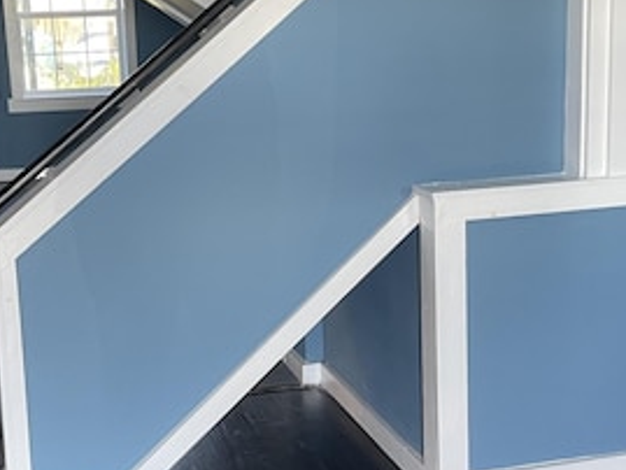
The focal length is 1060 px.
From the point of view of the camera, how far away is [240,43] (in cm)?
265

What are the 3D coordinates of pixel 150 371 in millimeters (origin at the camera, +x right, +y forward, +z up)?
(-426, 2751, -354)

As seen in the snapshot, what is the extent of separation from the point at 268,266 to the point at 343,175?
0.31 meters

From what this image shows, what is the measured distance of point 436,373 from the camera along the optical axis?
294 centimetres

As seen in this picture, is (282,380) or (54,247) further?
(282,380)

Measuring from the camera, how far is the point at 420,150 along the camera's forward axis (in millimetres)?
2888

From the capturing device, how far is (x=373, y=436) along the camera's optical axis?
3.46 m

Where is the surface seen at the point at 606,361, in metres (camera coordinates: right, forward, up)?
(0.84, 3.08, -0.36)

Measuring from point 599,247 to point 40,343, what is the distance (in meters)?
1.55

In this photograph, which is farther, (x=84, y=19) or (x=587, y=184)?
(x=84, y=19)

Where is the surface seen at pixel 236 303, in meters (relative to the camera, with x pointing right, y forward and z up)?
(-0.20, 2.78, -0.18)

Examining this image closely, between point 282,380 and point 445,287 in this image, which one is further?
point 282,380

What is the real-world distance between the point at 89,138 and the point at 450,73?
101 cm

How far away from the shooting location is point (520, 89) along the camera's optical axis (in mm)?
2940

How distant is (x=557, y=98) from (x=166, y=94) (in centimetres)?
110

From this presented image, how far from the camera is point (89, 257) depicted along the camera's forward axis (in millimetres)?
2644

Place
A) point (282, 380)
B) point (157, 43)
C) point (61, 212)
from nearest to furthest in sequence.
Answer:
1. point (61, 212)
2. point (282, 380)
3. point (157, 43)

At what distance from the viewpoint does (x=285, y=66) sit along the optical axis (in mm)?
2712

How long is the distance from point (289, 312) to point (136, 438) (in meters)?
0.52

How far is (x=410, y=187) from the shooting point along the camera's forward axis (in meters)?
2.89

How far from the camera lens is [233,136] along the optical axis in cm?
270

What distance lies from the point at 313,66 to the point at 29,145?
20.3 ft

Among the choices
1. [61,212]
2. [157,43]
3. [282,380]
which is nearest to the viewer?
[61,212]
